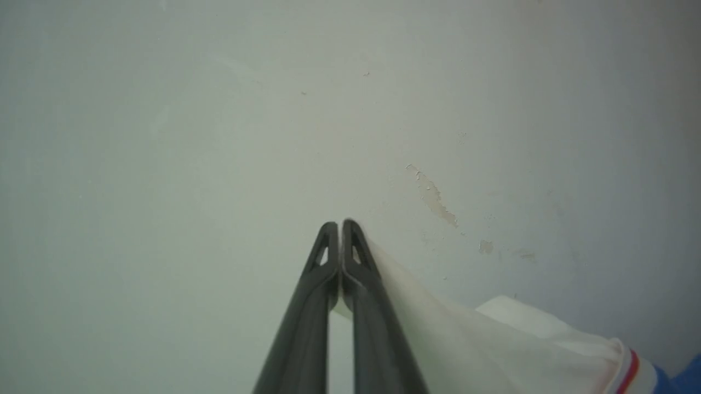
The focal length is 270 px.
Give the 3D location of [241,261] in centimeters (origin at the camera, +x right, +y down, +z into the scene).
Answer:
(-12.5, 8.3, 31.5)

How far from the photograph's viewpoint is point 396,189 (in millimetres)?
325

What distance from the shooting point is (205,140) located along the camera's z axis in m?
0.32

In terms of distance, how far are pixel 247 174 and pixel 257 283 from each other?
0.420ft

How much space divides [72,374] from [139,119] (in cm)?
31.5

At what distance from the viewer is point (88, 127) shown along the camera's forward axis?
31.7cm

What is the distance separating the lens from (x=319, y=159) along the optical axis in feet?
1.07

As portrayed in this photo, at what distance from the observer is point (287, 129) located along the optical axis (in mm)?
327

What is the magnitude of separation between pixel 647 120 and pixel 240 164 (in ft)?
1.71

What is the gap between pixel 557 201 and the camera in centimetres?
32.4

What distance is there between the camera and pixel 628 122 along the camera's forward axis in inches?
13.02

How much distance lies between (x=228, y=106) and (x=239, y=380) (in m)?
0.32

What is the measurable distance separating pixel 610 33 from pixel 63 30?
0.71 metres

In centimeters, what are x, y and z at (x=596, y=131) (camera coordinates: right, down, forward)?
(31.0, -7.4, 33.1)

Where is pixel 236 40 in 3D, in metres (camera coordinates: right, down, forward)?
(-0.140, -0.185, 0.332)

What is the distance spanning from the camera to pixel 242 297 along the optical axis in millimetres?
312

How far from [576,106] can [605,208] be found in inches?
5.16

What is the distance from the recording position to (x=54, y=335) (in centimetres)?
30.1
